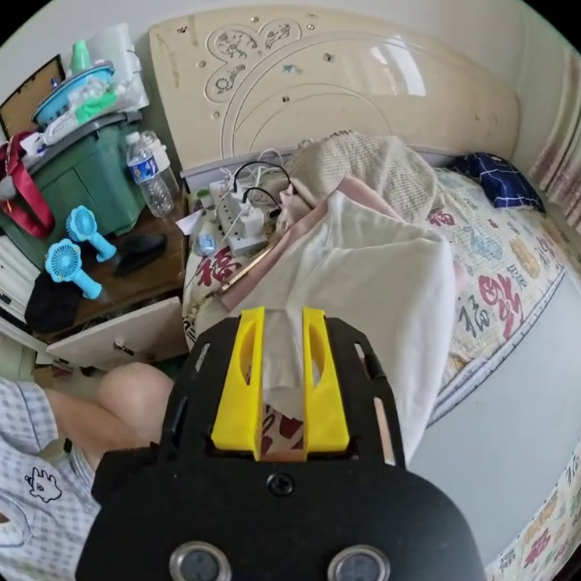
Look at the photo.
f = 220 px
**Question:** distance from camera to point (470, 338), in inches? No need to be exact. Return JSON.
**Answer:** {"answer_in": 23}

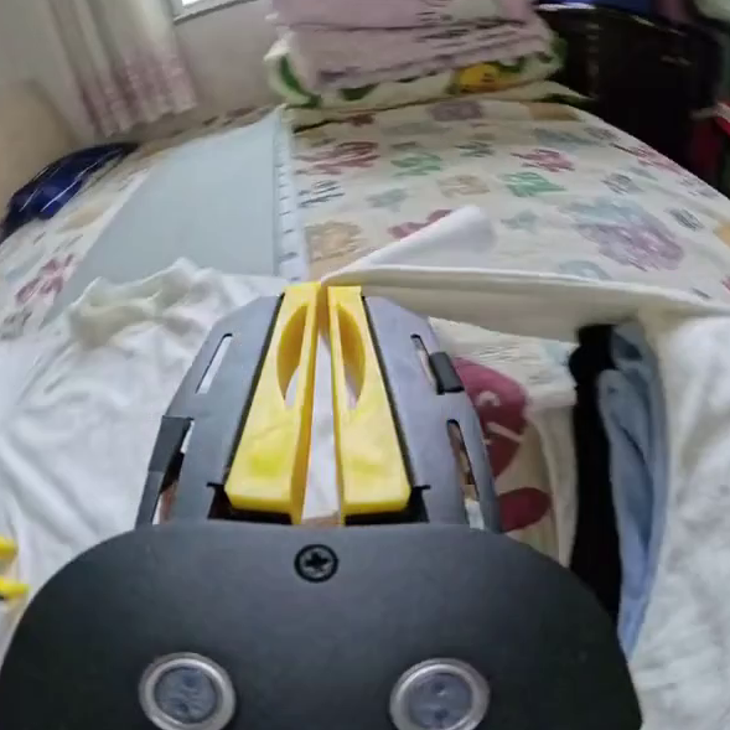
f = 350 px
**Question:** distance from camera to point (289, 191), in inches? No need to be exact. Return JSON.
**Answer:** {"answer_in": 36}

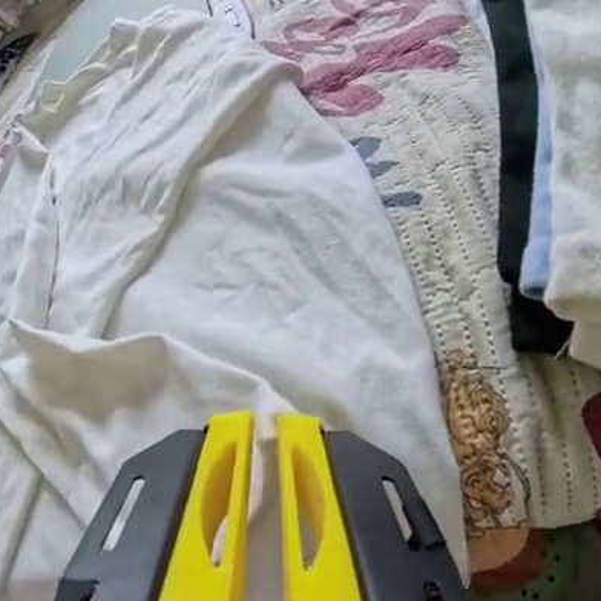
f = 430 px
**Question:** distance from camera to point (88, 255), in inches? No need to be exact. Return JSON.
**Answer:** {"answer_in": 20}

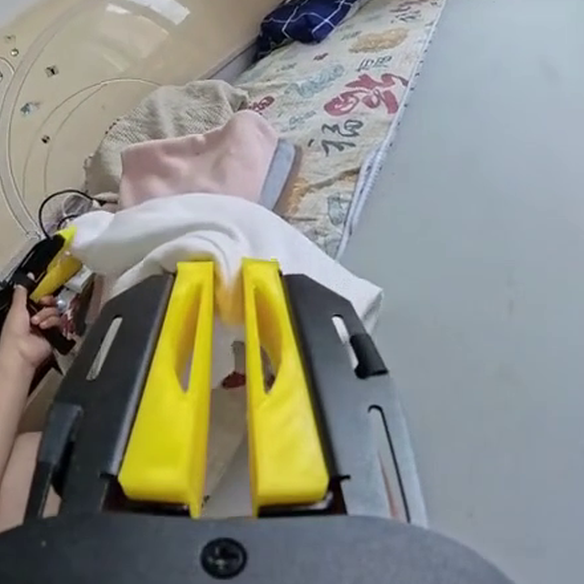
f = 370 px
**Question:** distance from camera to point (311, 110), in inches? No need to be exact. Return JSON.
**Answer:** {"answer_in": 47}

